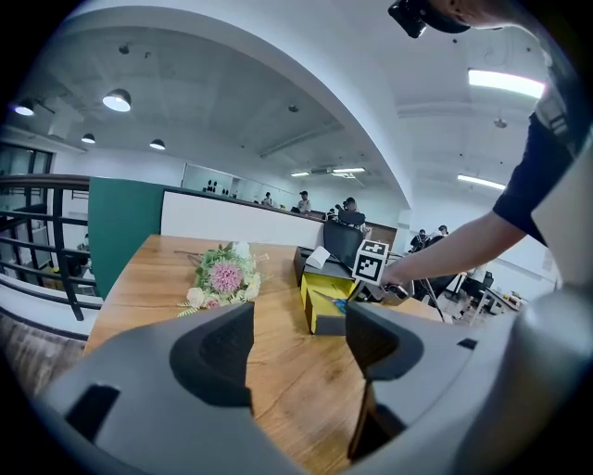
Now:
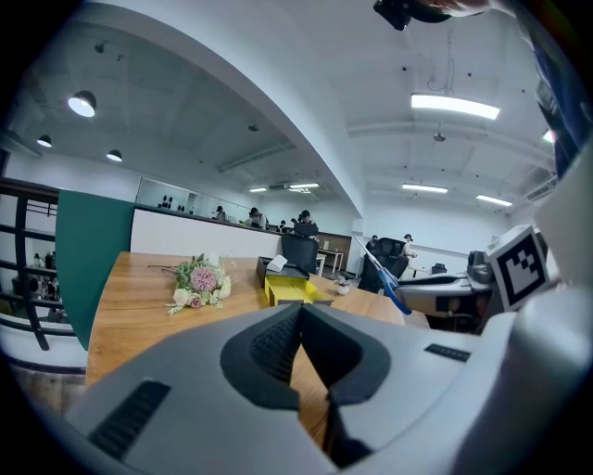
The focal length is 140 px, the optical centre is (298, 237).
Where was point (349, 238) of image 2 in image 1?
[394, 230]
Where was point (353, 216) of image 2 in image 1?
[401, 206]
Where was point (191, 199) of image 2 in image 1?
[235, 184]
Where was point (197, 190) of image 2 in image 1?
[240, 175]
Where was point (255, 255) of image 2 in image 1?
[293, 244]
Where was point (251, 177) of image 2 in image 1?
[293, 161]
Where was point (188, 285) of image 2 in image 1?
[207, 281]
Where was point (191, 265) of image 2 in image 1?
[216, 255]
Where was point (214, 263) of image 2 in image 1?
[243, 255]
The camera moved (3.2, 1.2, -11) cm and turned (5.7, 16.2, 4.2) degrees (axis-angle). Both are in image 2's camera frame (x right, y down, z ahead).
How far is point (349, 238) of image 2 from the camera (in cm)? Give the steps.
In image 1: (394, 230)
Lens distortion: too large to triangulate
Estimated depth ≈ 487.3 cm
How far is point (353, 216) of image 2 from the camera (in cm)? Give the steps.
In image 1: (401, 206)
Lens distortion: too large to triangulate
Estimated depth ≈ 482.4 cm
